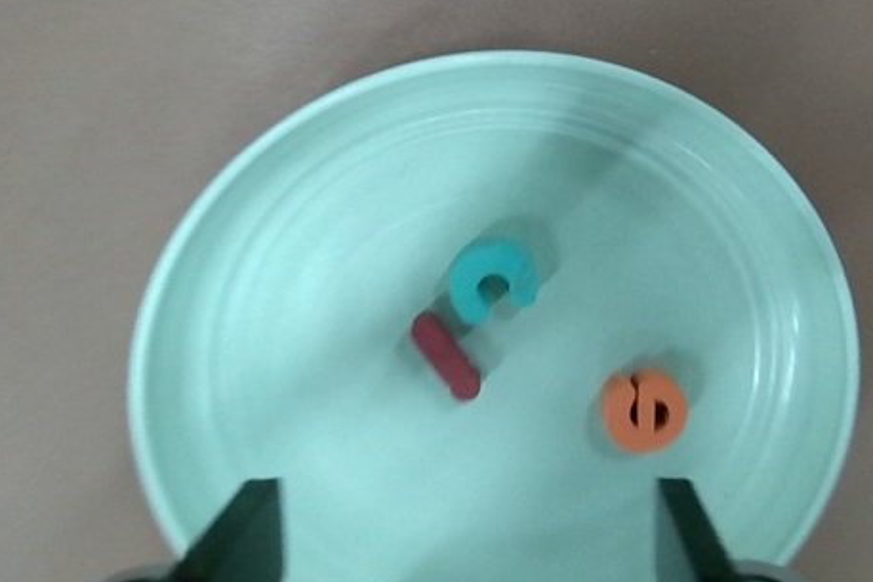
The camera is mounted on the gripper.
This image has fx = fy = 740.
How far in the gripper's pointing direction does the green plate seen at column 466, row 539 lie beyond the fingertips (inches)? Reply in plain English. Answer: 2.4 inches more.
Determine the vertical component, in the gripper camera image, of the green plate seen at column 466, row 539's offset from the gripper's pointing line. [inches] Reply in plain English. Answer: A correction of 1.6 inches down.
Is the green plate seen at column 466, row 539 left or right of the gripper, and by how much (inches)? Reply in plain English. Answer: Around 0.2 inches left.
